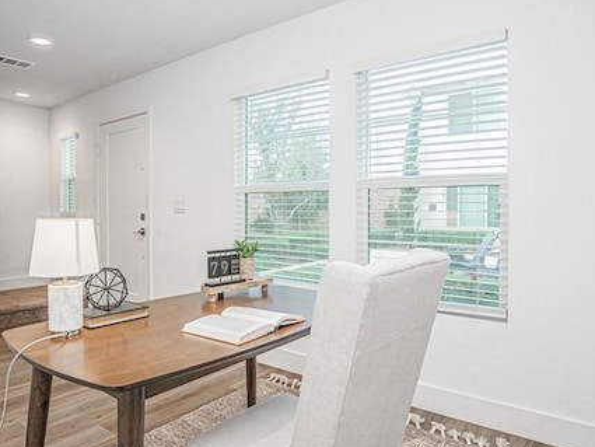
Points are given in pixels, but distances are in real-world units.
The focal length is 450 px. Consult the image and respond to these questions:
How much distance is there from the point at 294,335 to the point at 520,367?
1396mm

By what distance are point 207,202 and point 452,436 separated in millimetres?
2493

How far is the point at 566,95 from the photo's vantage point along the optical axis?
2156mm

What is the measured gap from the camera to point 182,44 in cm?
367

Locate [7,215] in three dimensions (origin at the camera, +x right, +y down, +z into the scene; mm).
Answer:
(-3642, -107, 5652)

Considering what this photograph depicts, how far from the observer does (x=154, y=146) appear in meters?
4.35

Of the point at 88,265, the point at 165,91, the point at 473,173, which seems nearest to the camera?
the point at 88,265

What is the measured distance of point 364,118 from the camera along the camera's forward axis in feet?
9.43

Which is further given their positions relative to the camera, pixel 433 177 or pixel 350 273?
pixel 433 177

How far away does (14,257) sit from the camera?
5642 millimetres

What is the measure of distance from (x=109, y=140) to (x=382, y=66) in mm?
3396

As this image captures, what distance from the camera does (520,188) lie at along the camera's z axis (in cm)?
230

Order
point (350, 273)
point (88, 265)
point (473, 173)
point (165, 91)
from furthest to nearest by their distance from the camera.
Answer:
point (165, 91)
point (473, 173)
point (88, 265)
point (350, 273)

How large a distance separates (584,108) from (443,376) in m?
1.55

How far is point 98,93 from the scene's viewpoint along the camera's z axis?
5095 millimetres

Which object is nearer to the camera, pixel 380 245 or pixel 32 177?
pixel 380 245

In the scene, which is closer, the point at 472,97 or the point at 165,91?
the point at 472,97

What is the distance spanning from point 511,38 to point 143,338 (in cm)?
221

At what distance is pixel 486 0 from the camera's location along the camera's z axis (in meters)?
2.37

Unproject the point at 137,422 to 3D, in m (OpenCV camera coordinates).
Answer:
(-0.41, 0.51, 1.17)

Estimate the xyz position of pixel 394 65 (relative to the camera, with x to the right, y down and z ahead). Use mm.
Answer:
(574, -943, 2699)

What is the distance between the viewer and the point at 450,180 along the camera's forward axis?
2524mm

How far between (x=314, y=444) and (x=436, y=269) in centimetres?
54
